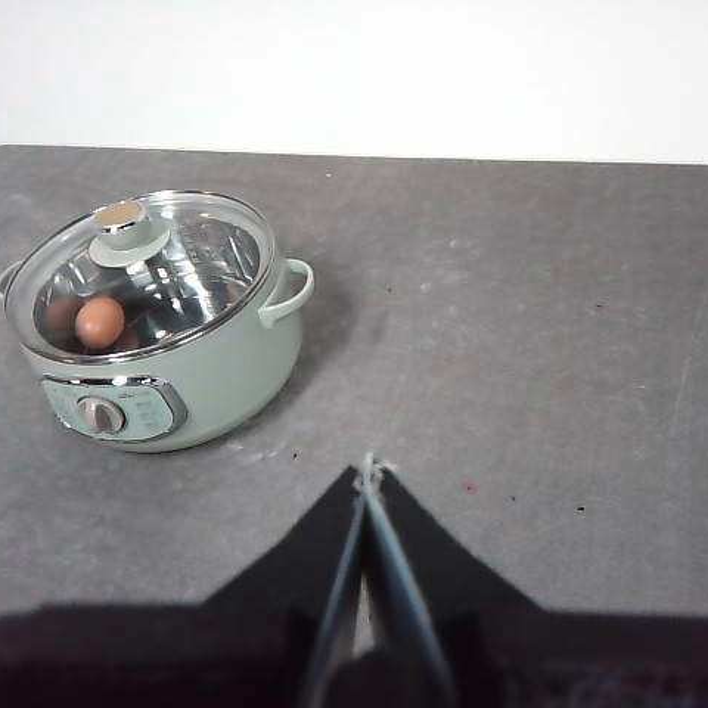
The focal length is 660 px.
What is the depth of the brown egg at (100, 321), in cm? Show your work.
Actual span: about 4.7 cm
Endpoints: (81, 341), (117, 304)
Apparent span = sqrt((117 - 81)^2 + (341 - 304)^2) = 52 px
Depth = focal length * actual span / apparent span = 660 * 4.7 / 52 = 59.7 cm
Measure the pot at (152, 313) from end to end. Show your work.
Actual span: about 22.5 cm
Endpoints: (40, 382), (283, 257)
Apparent span = sqrt((283 - 40)^2 + (382 - 257)^2) = 273 px
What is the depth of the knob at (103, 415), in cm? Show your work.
Actual span: about 3.7 cm
Endpoints: (80, 415), (124, 415)
Apparent span = 124 - 80 = 44 px
Depth = focal length * actual span / apparent span = 660 * 3.7 / 44 = 55.5 cm
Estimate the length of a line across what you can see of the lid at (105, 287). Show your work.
Actual span: about 23.7 cm
Endpoints: (10, 319), (271, 232)
Apparent span = sqrt((271 - 10)^2 + (319 - 232)^2) = 275 px
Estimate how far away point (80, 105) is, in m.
1.012
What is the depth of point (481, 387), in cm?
62.3
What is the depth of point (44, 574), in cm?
54.1
